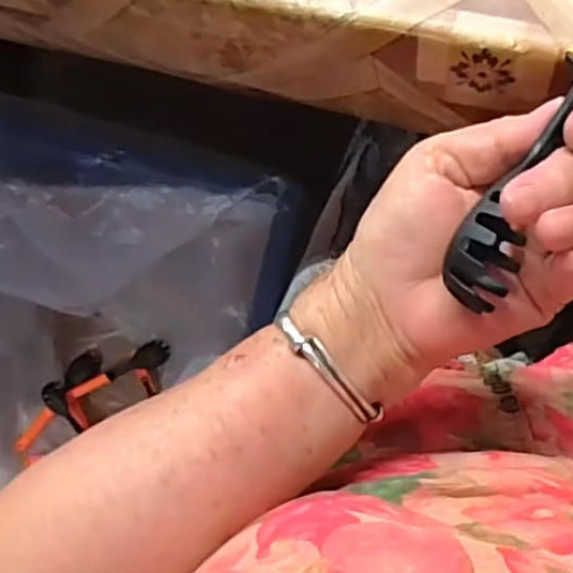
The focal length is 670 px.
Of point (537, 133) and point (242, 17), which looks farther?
point (242, 17)

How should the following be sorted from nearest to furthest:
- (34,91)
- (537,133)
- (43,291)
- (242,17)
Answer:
(537,133) → (242,17) → (43,291) → (34,91)

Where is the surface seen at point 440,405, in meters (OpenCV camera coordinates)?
(0.086, 0.066, 0.356)

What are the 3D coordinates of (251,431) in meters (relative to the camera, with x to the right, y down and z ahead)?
(-0.012, 0.059, 0.270)

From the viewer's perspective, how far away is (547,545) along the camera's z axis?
24.7 cm

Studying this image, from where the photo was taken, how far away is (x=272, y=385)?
0.891 ft

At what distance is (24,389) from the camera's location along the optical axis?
108.4 cm

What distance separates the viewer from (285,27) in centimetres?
34.2

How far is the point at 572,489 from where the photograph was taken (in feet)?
0.873

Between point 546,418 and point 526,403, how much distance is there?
14 mm

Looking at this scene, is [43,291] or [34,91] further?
[34,91]

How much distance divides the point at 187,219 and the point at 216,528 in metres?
0.433

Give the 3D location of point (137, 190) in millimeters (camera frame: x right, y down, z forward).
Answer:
(-131, -84, 662)

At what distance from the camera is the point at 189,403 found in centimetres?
27.8

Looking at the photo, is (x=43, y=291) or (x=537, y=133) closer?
(x=537, y=133)

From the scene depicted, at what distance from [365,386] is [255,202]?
1.283 feet

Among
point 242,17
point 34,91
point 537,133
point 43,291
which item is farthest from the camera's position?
point 34,91

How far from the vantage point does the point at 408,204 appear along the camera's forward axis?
10.27 inches

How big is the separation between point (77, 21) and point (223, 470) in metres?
0.272

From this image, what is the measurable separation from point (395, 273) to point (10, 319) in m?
0.888

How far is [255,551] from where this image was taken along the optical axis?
0.241m

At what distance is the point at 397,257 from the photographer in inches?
10.34

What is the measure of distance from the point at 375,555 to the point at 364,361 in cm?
8.2
